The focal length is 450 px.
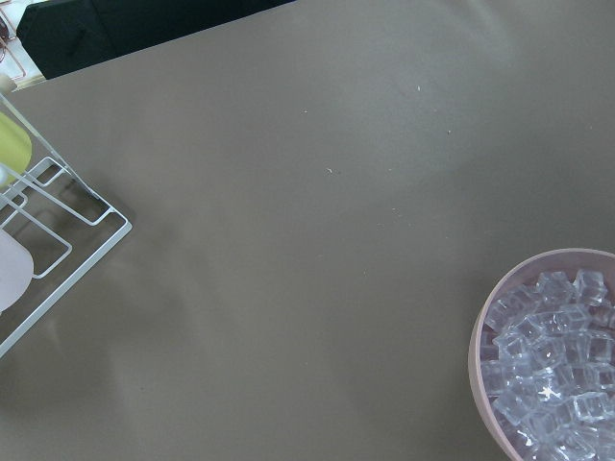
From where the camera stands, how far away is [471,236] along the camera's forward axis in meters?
0.483

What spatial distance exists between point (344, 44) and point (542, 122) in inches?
10.50

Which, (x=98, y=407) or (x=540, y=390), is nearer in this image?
(x=540, y=390)

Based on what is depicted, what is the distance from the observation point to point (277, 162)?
51.4 cm

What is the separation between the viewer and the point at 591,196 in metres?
0.506

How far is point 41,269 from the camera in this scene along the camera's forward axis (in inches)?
17.99

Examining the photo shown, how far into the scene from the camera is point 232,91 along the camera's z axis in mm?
554

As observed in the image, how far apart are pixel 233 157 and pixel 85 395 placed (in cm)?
28.5

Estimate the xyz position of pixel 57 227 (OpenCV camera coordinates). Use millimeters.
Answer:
(-268, -6, 477)

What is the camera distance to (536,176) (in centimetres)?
51.4

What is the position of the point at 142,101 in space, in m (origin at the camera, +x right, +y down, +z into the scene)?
(-0.202, -0.161, 0.545)

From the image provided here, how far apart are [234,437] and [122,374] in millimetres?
122

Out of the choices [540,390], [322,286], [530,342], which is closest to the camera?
[540,390]

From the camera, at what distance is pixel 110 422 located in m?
0.404

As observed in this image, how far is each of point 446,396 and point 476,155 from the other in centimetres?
27.4

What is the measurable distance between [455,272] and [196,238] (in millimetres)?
275

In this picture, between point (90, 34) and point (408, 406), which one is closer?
point (408, 406)

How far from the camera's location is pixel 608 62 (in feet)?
1.916

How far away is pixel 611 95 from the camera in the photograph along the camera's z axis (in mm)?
563

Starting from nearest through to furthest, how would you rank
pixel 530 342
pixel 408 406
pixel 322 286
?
1. pixel 530 342
2. pixel 408 406
3. pixel 322 286

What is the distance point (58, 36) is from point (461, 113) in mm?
524

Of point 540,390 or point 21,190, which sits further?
point 21,190

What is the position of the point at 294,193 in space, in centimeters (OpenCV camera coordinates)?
(-1.5, -4.4, 49.9)
